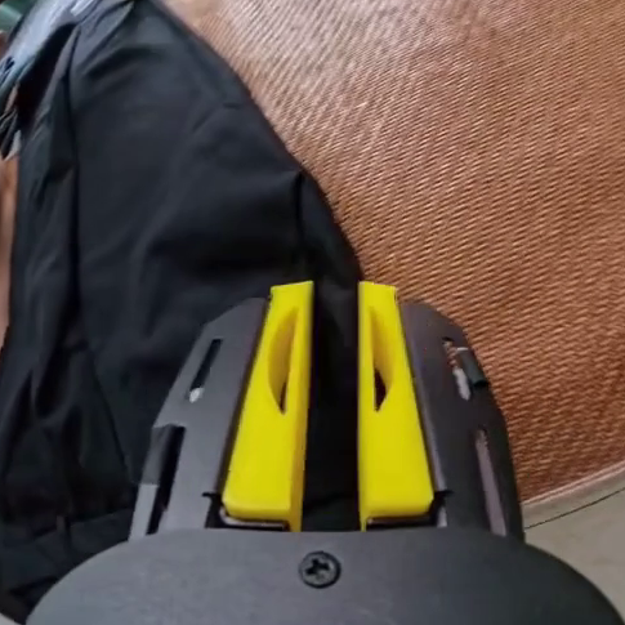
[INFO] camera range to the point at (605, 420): 15 cm
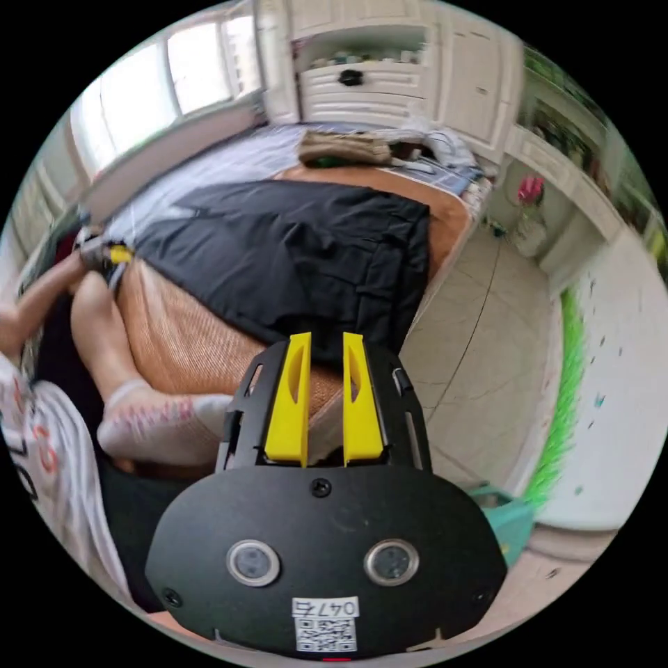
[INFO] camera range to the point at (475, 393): 67 cm
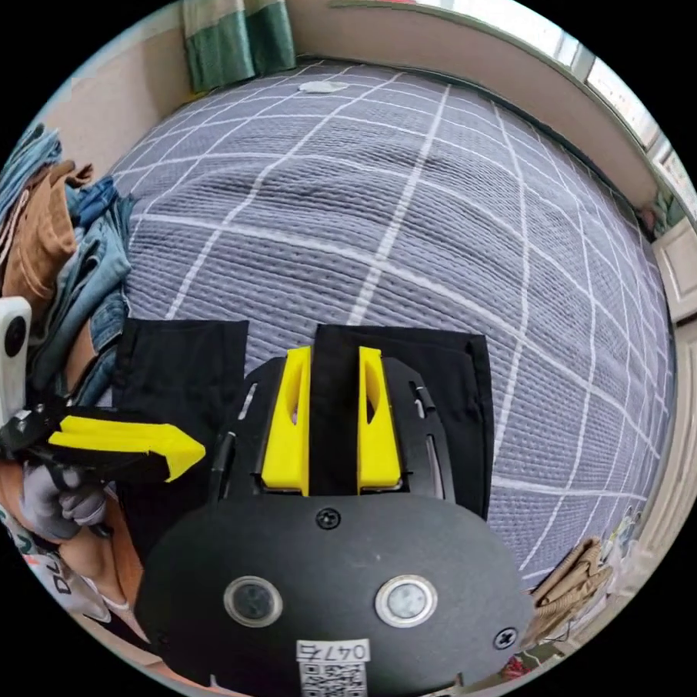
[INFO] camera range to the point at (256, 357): 17 cm
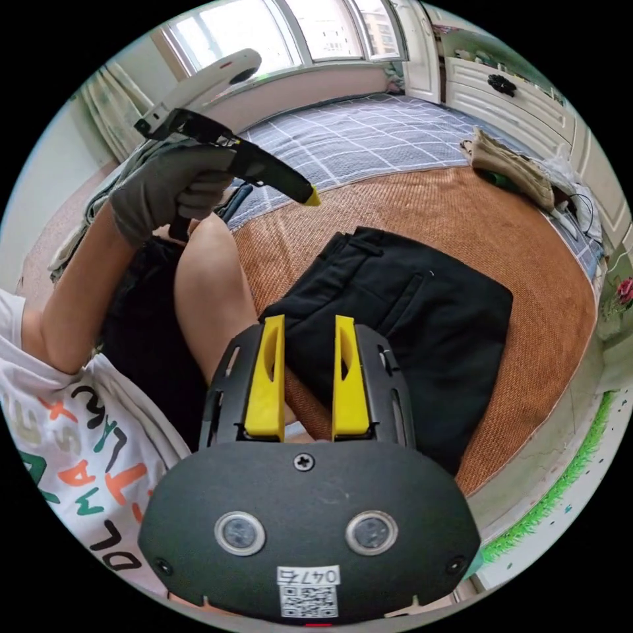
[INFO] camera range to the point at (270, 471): 4 cm
